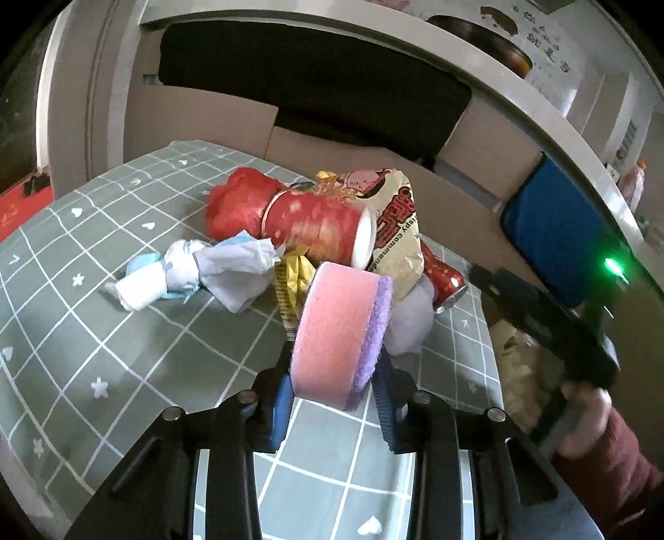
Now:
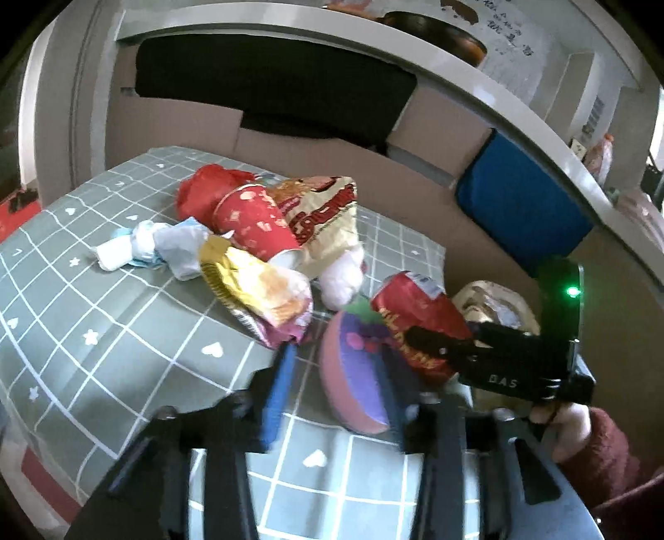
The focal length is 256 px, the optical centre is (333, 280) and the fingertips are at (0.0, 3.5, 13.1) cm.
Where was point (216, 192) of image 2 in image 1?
[258, 202]
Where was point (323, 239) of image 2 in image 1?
[385, 269]
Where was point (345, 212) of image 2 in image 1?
[406, 230]
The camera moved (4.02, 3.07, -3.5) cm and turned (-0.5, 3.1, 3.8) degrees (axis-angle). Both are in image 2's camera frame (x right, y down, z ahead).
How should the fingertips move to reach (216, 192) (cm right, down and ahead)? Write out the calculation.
Match in image 1: (258, 202)
Lens distortion: too large to triangulate
Estimated depth ≈ 23.6 cm
Right of the camera ≈ -12.1 cm
Down from the camera ≈ -9.2 cm
Offset = (right, down, depth) - fingertips = (-12.1, -9.2, 23.6) - (0.0, 3.5, 13.1) = (-12.1, -12.7, 10.5) cm
Would the fingertips close on that exact spot? no
